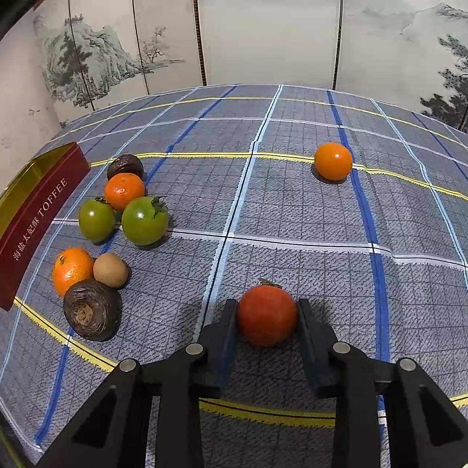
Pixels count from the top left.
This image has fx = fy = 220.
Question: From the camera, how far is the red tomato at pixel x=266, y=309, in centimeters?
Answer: About 10.0 cm.

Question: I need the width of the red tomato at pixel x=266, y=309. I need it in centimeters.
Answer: Around 2.9 cm, I'd say.

